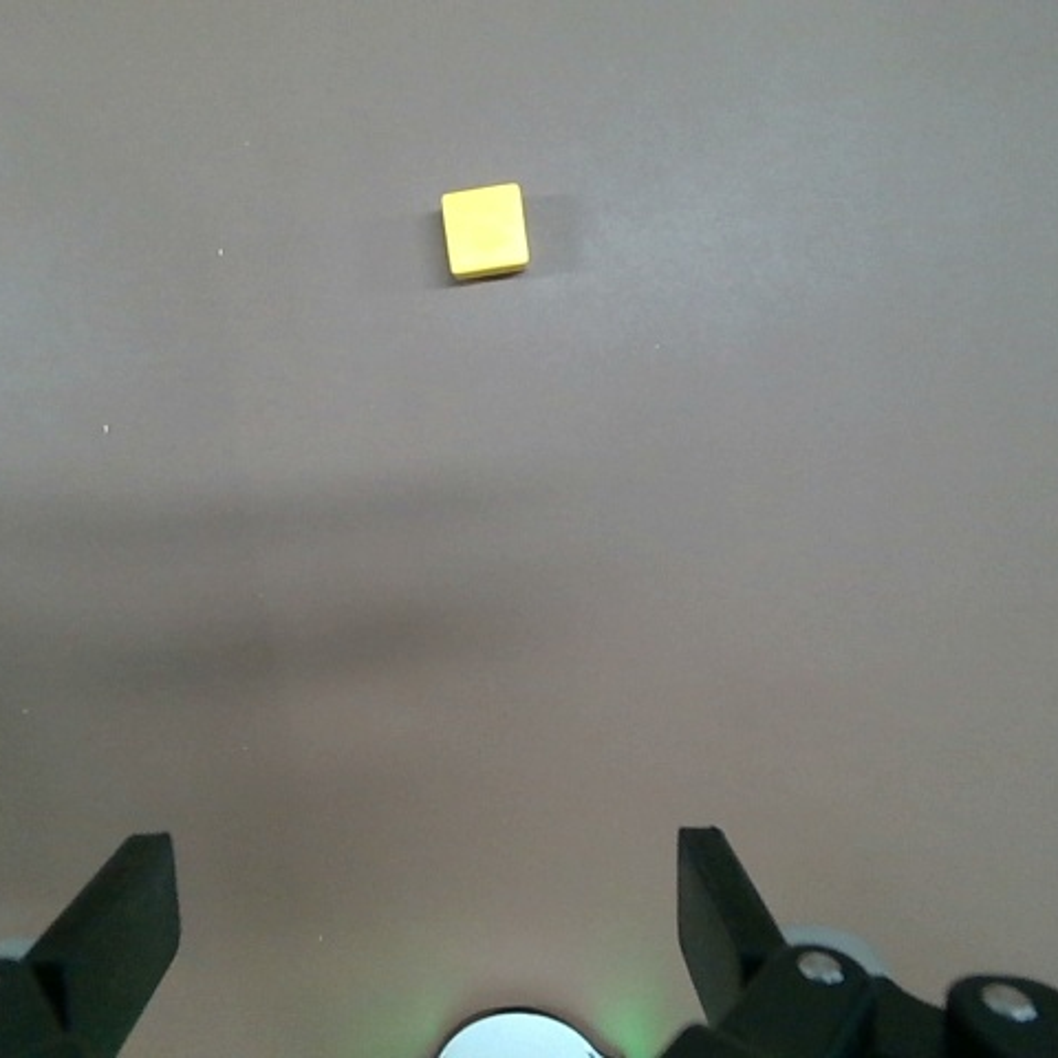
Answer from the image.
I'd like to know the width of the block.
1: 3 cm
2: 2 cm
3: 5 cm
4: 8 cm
3
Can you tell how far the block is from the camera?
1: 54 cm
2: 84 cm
1
